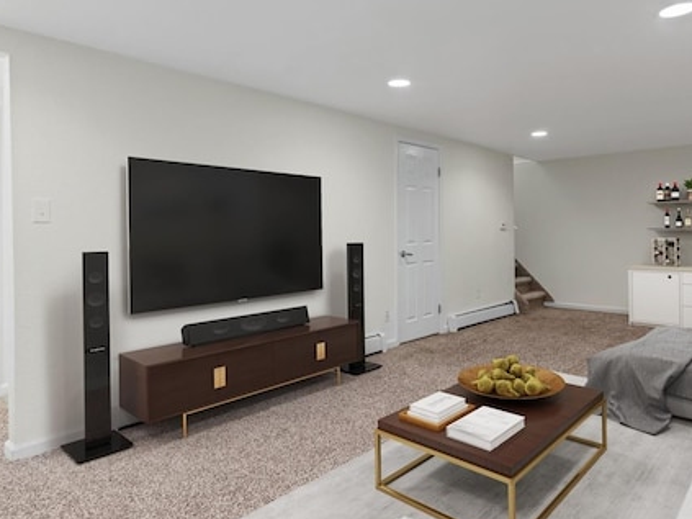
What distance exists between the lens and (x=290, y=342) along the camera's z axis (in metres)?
3.71

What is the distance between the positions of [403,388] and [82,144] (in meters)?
2.76

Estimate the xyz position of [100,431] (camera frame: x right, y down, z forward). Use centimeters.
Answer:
(-139, 97, 304)

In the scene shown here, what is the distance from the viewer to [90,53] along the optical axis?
123 inches

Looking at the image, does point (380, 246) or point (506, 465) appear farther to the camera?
point (380, 246)

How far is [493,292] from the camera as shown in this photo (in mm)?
6868

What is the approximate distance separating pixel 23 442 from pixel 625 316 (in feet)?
22.6

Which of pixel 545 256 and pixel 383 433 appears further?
pixel 545 256

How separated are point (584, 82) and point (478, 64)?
97 cm

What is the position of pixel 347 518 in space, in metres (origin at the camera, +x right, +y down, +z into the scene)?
(0.01, 1.10, 2.24)

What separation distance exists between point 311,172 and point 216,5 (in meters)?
2.03

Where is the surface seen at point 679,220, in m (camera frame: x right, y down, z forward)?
(4.46, -0.53, 6.52)

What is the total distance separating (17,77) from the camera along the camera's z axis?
9.38 ft

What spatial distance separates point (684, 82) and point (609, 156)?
3823mm

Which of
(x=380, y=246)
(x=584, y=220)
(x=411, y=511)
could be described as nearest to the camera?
(x=411, y=511)

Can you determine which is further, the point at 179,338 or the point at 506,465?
the point at 179,338

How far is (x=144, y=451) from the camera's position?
300 centimetres

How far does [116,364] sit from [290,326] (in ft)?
3.95

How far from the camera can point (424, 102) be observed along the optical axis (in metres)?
4.31

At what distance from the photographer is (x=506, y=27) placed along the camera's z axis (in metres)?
2.69

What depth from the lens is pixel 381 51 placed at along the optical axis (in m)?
3.11

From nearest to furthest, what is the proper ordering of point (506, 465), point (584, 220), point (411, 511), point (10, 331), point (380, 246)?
point (506, 465), point (411, 511), point (10, 331), point (380, 246), point (584, 220)

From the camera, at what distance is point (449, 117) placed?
4865mm
